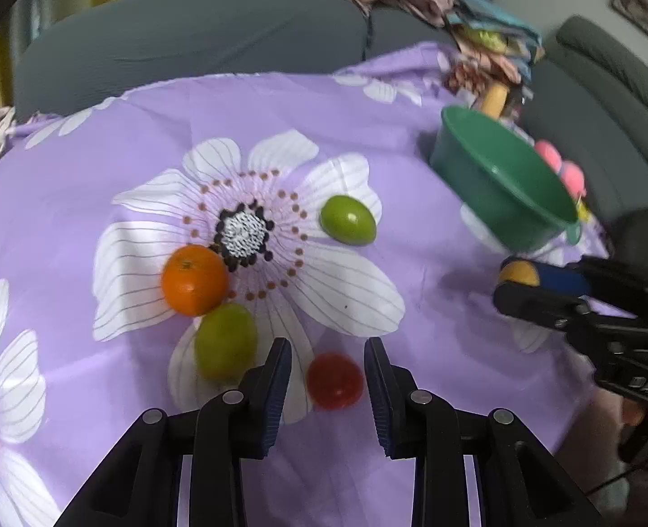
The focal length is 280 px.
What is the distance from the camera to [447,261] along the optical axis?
210 mm

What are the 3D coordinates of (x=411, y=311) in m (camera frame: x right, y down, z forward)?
(0.063, 0.034, 0.191)

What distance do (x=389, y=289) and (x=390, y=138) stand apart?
0.699 ft

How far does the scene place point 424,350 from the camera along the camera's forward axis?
17.2 cm

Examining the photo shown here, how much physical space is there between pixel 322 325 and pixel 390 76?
58.7 centimetres

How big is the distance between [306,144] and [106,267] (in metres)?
0.193

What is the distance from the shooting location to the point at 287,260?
0.197m

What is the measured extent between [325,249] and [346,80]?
1.324 ft

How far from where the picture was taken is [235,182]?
190mm

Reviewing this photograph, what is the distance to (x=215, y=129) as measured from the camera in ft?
0.856

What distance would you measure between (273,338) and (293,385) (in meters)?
0.032

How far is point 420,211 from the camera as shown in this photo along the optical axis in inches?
9.08

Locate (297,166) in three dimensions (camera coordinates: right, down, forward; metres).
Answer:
(-0.022, -0.077, 0.213)

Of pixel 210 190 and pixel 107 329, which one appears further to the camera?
pixel 210 190

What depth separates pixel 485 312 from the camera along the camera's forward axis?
18.9 cm

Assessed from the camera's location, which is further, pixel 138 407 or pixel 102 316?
pixel 102 316

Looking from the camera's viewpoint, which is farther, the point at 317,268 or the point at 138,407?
the point at 317,268

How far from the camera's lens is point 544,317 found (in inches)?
3.84

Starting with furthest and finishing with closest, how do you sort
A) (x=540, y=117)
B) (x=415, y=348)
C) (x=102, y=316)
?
(x=540, y=117) > (x=415, y=348) > (x=102, y=316)

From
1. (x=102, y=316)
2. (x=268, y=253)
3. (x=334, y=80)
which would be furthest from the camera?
(x=334, y=80)

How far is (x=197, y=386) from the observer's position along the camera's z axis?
0.406ft

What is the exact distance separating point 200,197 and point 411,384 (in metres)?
0.174

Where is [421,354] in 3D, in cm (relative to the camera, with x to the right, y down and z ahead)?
(6.5, 6.1, 17.1)
